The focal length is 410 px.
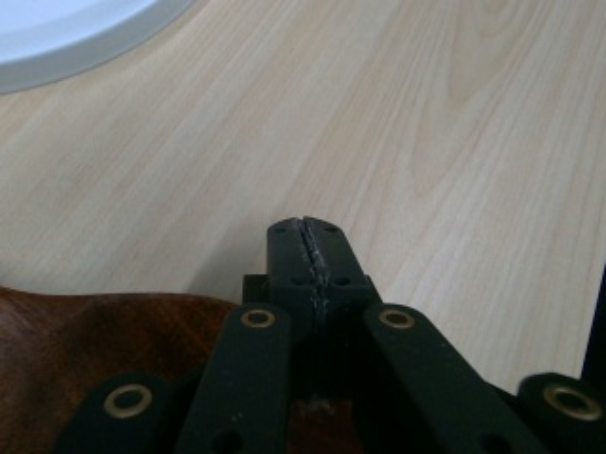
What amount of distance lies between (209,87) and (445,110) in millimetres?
87

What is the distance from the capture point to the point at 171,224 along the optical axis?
120mm

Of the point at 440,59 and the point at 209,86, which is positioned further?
the point at 440,59

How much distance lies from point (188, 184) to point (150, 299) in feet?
0.149

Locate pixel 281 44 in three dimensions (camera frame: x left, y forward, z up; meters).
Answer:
(0.008, 0.150, 0.067)

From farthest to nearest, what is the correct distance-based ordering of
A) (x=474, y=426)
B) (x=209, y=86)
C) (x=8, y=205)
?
(x=209, y=86) → (x=8, y=205) → (x=474, y=426)

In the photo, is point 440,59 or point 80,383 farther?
point 440,59

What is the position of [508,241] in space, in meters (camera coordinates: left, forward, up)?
(-0.069, 0.146, -0.005)

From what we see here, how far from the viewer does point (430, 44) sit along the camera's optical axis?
16.5 cm

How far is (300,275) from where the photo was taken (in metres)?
0.081

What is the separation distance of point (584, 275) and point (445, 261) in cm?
5.1

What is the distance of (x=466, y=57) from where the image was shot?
16.7 cm

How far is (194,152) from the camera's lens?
0.129 meters

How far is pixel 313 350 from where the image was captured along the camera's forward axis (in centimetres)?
7.9

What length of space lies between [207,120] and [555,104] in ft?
0.445

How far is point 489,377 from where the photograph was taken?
0.130 meters

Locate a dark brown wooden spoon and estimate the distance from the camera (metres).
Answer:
(44, 345), 0.083 metres

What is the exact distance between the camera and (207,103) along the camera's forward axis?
0.135 m
